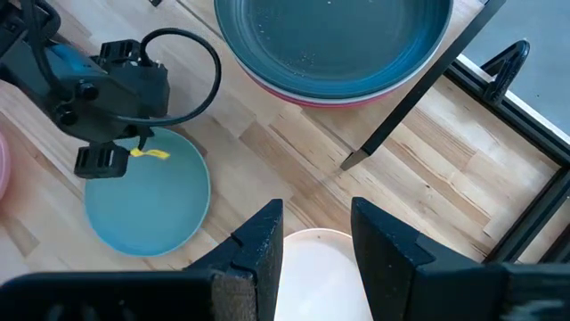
What distance is the surface at x=276, y=220 from the camera at (cm)? Digits only.
=> 8.5
Estimate depth: the surface at x=150, y=179. Report lengths in cm. Digits only.
=> 43.2
Range to the surface at x=386, y=142 (cm)? Digits only.
=> 42.4
In terms of distance from the camera, does the surface at x=128, y=224 exceed the surface at x=435, y=300? Reply YES or NO.
=> YES.
How far is the surface at x=78, y=14 from where the picture was taken (cm)? Digits only.
=> 47.1
